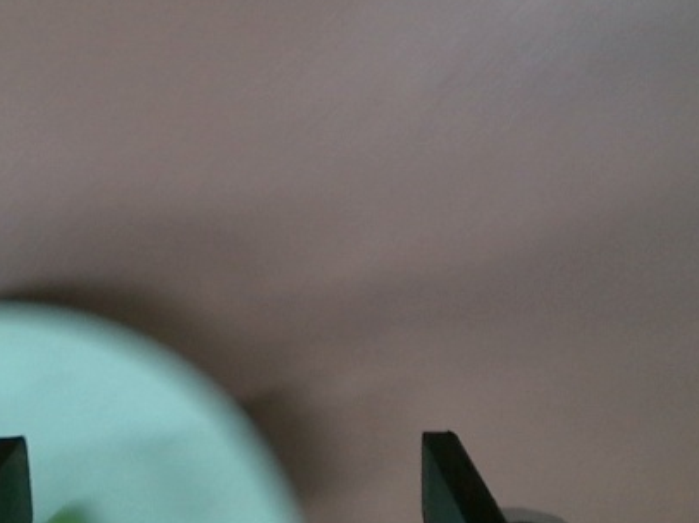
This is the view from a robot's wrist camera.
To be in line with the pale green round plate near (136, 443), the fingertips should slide 3 centimetres left.
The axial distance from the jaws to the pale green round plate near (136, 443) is 5 centimetres.
